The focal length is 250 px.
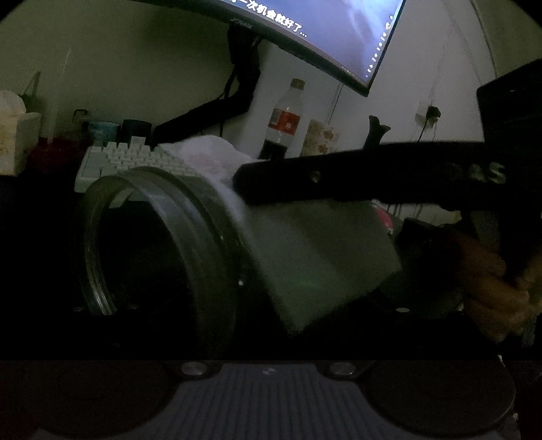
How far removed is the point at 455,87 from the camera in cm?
93.7

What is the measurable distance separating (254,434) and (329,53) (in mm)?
469

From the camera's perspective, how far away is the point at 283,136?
0.511 meters

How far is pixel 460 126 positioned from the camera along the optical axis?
1.122 m

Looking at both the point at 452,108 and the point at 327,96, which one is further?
the point at 452,108

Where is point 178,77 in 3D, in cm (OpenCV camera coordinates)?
(-19.6, -34.5, 45.8)

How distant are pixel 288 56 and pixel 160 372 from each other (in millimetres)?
704

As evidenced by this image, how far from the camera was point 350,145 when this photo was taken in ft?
2.663

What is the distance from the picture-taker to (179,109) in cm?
50.1

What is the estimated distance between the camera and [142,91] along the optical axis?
17.23 inches

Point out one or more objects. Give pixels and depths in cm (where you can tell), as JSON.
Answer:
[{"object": "clear round container", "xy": [189, 216]}, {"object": "cola bottle", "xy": [284, 118], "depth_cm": 48.9}, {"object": "white tissue", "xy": [209, 152]}]

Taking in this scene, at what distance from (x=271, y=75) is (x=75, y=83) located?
18.64 inches

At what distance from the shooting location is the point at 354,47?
348 mm

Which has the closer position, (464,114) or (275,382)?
(275,382)

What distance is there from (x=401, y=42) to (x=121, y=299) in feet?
3.675

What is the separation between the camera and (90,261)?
0.125m

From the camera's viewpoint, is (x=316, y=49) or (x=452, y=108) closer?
(x=316, y=49)

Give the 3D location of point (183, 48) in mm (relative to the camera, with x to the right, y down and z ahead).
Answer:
(-184, -405, 424)
